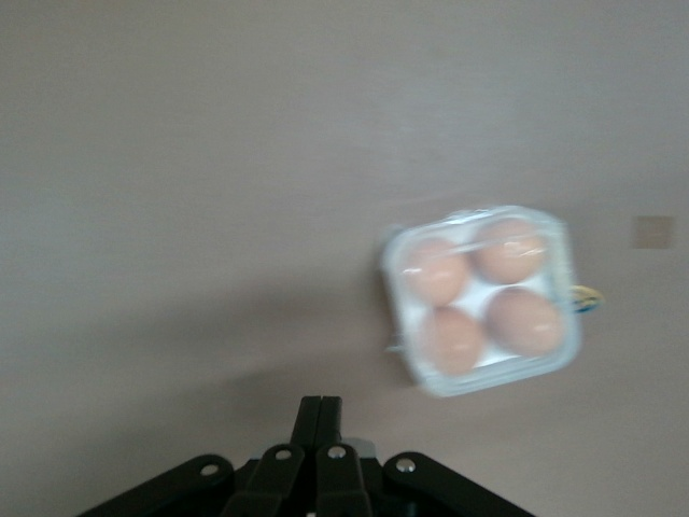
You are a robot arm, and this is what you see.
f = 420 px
Operator: At which pixel can you see the box, and how far away, in m?
Robot: column 481, row 303, 0.262 metres
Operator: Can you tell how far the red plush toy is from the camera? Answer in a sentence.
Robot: I can't tell, because I don't see any red plush toy.
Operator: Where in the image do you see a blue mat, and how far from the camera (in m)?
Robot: This photo doesn't show any blue mat.
Operator: Could you estimate how far pixel column 108, row 89 is from the camera? Tell me briefly.
Robot: Roughly 0.269 metres.
Operator: need distance pixel column 619, row 182 to pixel column 500, row 193
Answer in a sentence.
Robot: The distance is about 0.087 metres.
